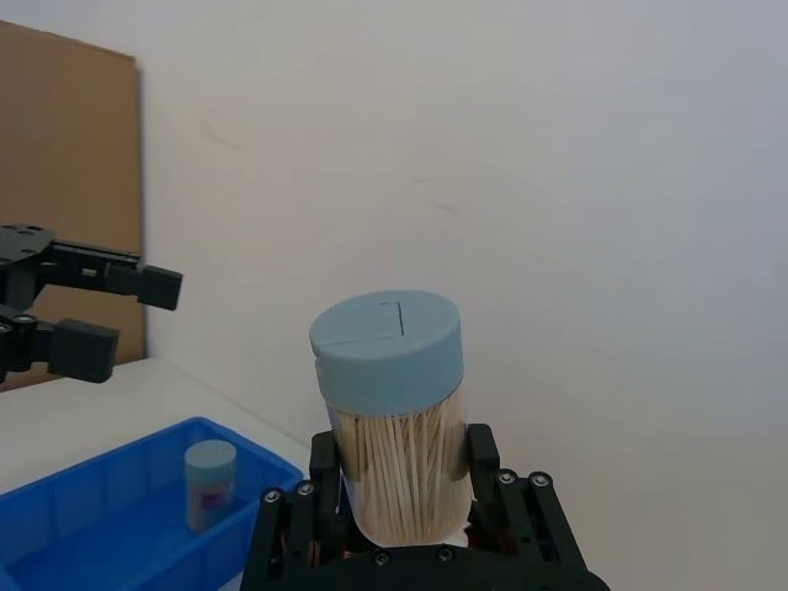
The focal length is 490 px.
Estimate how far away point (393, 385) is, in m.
0.130
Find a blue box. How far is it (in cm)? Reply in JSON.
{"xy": [100, 526], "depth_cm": 48.0}
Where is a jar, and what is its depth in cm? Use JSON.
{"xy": [387, 347], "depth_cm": 13.1}
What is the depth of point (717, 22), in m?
0.329
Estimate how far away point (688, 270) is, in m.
0.360
